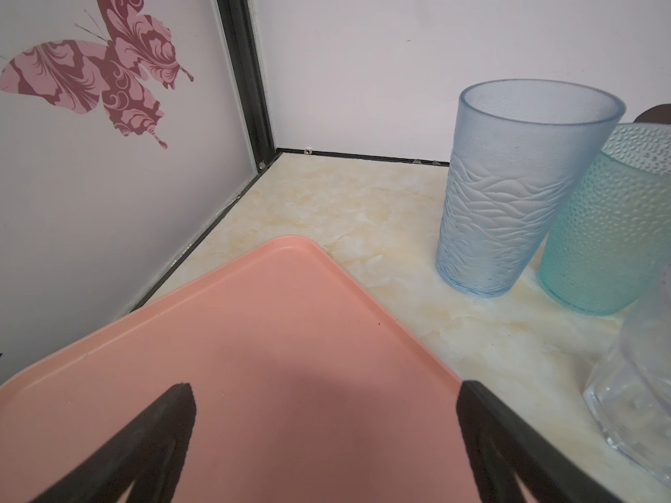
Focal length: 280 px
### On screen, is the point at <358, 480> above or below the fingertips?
below

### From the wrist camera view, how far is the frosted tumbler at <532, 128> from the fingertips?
157 mm

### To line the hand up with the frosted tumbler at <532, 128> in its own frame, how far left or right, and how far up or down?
109 mm to the right, 71 mm up

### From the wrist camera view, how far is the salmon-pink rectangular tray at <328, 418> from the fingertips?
104 mm

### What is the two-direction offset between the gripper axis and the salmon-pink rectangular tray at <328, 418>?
5 mm to the right, 90 mm down

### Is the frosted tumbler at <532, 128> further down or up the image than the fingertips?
up

